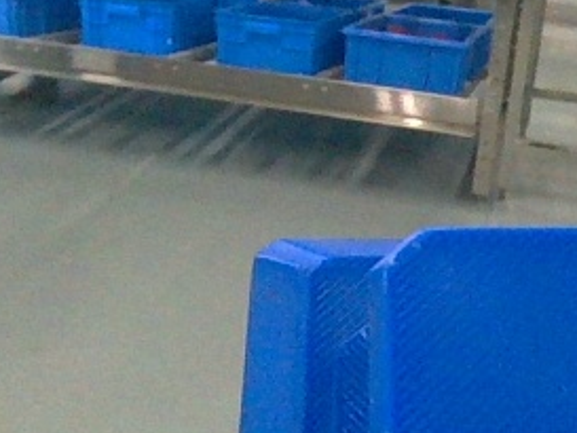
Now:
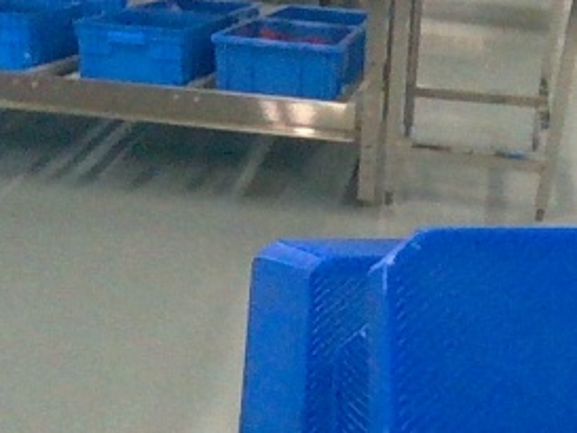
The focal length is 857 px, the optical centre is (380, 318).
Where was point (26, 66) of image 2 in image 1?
[168, 51]
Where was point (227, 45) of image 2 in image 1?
[357, 38]
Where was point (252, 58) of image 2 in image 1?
[380, 51]
